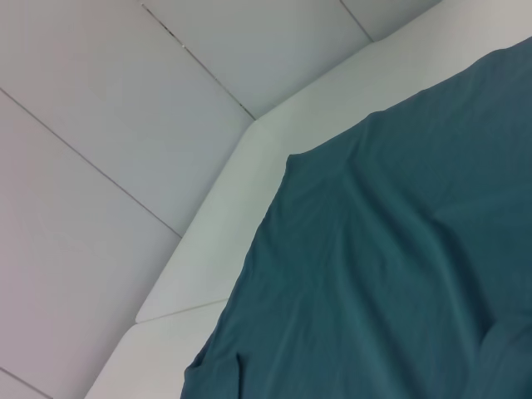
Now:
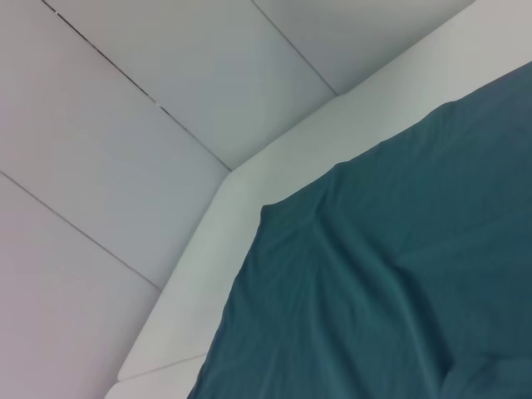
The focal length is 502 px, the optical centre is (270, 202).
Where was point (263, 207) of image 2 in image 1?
[290, 156]
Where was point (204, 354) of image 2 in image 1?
[226, 299]
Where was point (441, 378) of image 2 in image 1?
[481, 336]
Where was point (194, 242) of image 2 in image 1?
[216, 190]
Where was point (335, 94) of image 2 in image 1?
[370, 40]
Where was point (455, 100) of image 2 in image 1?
[506, 48]
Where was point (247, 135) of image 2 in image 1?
[274, 82]
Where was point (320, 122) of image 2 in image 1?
[352, 70]
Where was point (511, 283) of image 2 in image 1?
out of view
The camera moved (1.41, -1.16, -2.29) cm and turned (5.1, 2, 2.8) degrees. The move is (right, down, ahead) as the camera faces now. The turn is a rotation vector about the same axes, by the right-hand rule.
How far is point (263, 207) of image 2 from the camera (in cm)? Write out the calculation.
Same point in image 1: (290, 156)
Lens distortion: small
Corrected for the turn = (290, 156) rotated by (-5.1, -2, -2.8) degrees = (271, 200)
Shift in x = 271 - 263 = 8 px, too small to triangulate
Estimated depth ≈ 94.6 cm
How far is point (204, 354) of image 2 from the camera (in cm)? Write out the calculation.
Same point in image 1: (226, 299)
Lens distortion: small
Corrected for the turn = (226, 299) rotated by (-5.1, -2, -2.8) degrees = (213, 349)
Shift in x = 213 - 204 = 9 px, too small to triangulate
Estimated depth ≈ 72.7 cm
